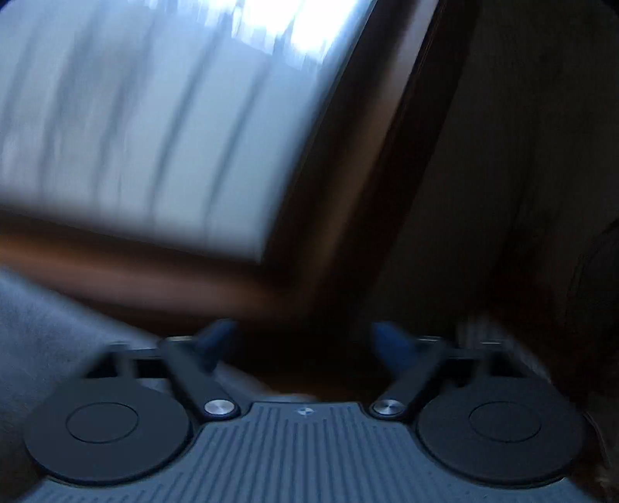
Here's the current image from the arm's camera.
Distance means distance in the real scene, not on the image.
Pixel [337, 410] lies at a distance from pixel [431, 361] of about 38 mm.
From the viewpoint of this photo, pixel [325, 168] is 342 mm away.
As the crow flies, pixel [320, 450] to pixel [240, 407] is 23 mm.
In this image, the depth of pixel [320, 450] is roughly 47 mm.
